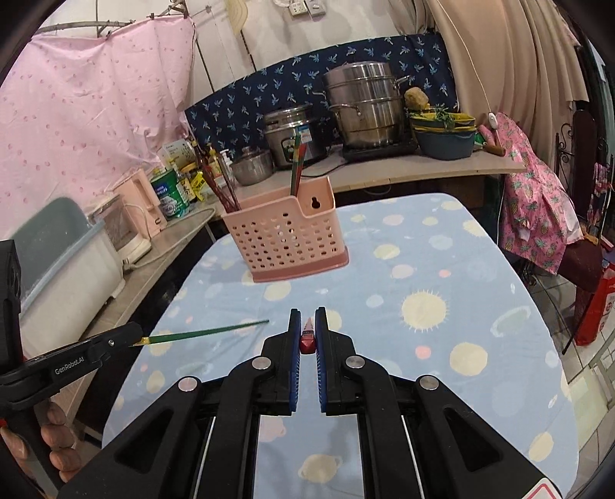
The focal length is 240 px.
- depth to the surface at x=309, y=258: 0.411 m
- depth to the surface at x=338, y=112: 0.744 m
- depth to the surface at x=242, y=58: 0.947 m
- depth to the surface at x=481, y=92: 0.665 m
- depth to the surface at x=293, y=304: 0.373 m
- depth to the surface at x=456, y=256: 0.342 m
